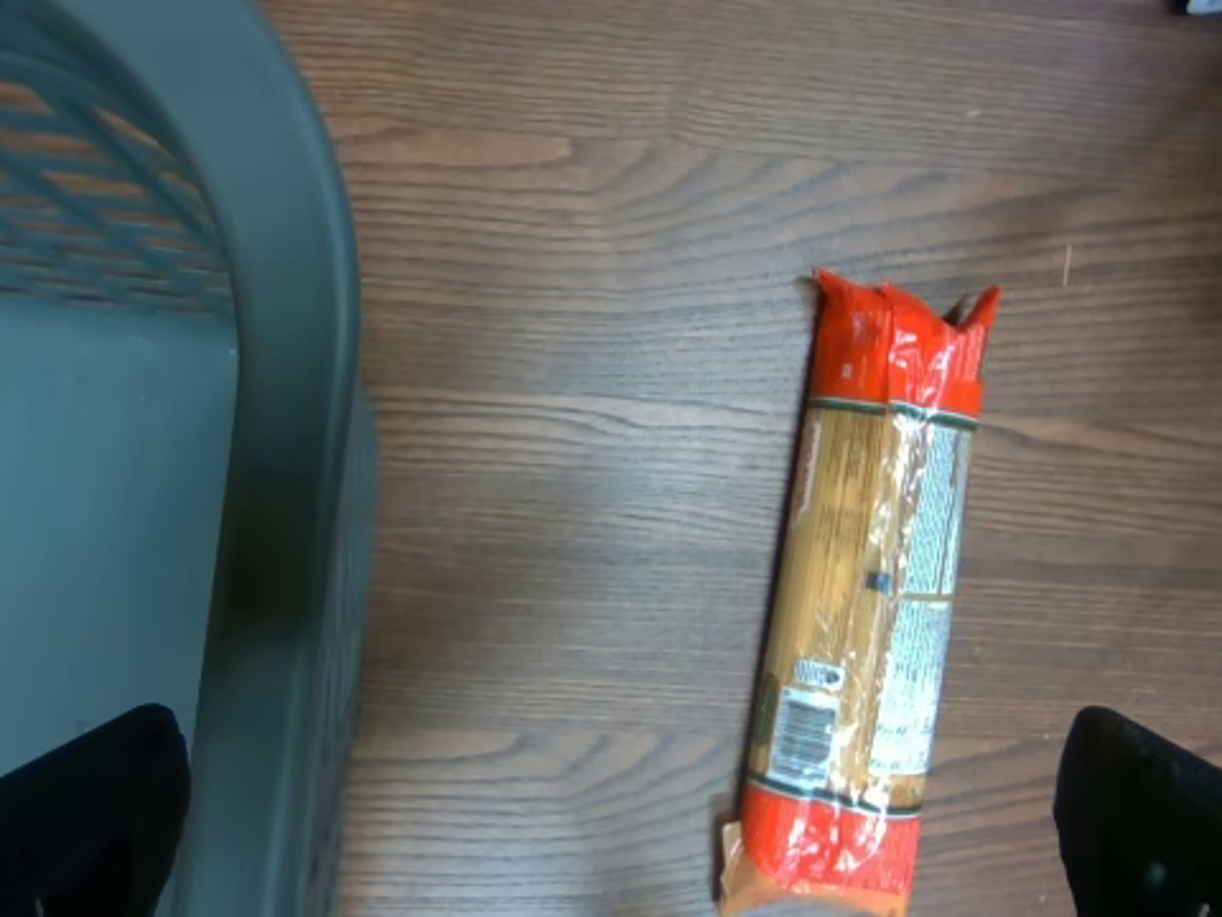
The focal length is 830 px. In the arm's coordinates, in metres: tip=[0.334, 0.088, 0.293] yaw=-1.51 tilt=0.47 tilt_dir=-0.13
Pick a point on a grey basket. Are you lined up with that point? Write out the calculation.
Grey basket: at (82, 421)
Where the gripper would land: (546, 532)
Offset right in the picture ≈ -0.204 m
Offset up in the picture ≈ 0.051 m
Picture right, in the arm's axes = (cos(yaw), sin(yaw)) = (cos(-1.51), sin(-1.51)) = (0.061, -0.998)
Picture up, in the arm's axes = (-sin(yaw), cos(yaw)) = (0.998, 0.061)
Move = offset right × picture right + offset up × picture up = -0.204 × (0.061, -0.998) + 0.051 × (0.998, 0.061) = (0.038, 0.207) m
New position = tip + move = (0.334, 0.088) + (0.038, 0.207) = (0.372, 0.295) m
Distance to move = √(0.038² + 0.207²) = 0.210 m
Lined up (within 0.02 m)? 0.210 ≥ 0.02, so no
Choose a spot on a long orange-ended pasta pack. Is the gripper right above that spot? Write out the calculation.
Long orange-ended pasta pack: at (823, 836)
Where the gripper would land: (546, 532)
Offset right in the picture ≈ 0.127 m
Offset up in the picture ≈ -0.136 m
Picture right, in the arm's axes = (cos(yaw), sin(yaw)) = (cos(-1.51), sin(-1.51)) = (0.061, -0.998)
Picture up, in the arm's axes = (-sin(yaw), cos(yaw)) = (0.998, 0.061)
Move = offset right × picture right + offset up × picture up = 0.127 × (0.061, -0.998) + (-0.136) × (0.998, 0.061) = (-0.128, -0.135) m
New position = tip + move = (0.334, 0.088) + (-0.128, -0.135) = (0.206, -0.047) m
Distance to move = √((-0.128)² + (-0.135)²) = 0.186 m
Lined up (within 0.02 m)? 0.186 ≥ 0.02, so no
